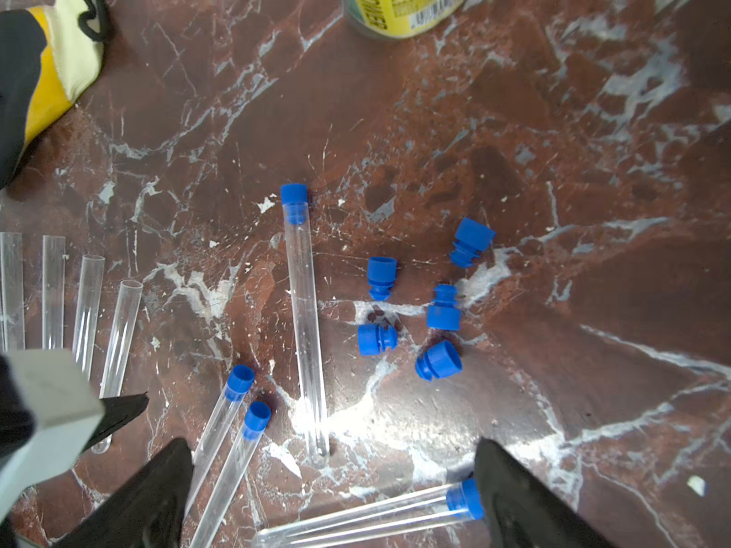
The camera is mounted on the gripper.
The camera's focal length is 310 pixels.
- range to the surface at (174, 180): 21.3 centimeters.
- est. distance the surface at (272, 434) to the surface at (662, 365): 20.8 centimeters.
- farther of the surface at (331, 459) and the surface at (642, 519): The surface at (331, 459).
